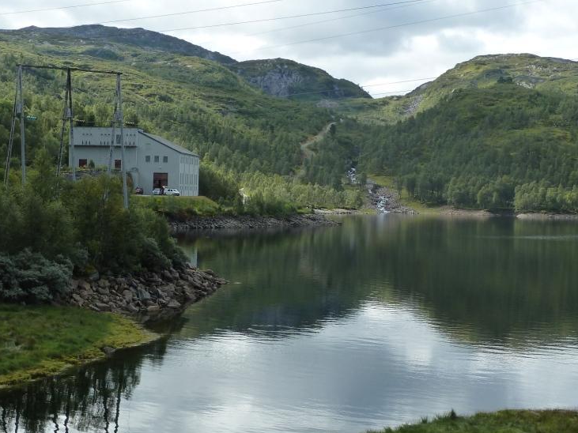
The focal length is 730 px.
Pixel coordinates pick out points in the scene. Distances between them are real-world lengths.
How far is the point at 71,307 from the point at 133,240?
36.0 feet

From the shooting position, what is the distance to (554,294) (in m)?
66.8

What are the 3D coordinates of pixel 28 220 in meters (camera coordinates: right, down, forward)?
(-16.62, 0.28, 46.96)

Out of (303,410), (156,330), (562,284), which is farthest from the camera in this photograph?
(562,284)

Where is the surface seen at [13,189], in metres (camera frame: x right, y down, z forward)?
(-18.82, -1.86, 50.14)

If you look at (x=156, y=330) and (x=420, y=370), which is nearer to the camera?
(x=420, y=370)

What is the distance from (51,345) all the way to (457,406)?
65.2ft

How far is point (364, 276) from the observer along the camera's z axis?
261 feet

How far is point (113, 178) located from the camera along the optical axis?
5803cm

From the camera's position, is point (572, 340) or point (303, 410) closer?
point (303, 410)

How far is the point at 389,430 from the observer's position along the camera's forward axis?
25651mm

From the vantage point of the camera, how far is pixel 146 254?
57504 millimetres

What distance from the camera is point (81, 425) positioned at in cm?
2682

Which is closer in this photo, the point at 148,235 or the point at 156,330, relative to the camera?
the point at 156,330

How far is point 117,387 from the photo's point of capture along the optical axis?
3218 centimetres

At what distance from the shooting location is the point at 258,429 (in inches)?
1062

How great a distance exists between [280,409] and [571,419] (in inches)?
443

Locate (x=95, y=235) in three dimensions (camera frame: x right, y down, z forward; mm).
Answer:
(-14183, 1362, 53678)

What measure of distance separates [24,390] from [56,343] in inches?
259

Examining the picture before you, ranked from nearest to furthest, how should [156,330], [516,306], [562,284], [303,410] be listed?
1. [303,410]
2. [156,330]
3. [516,306]
4. [562,284]

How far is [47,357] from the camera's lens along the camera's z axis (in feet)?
116

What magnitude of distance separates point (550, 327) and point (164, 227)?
1279 inches

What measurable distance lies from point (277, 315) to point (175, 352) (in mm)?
14808
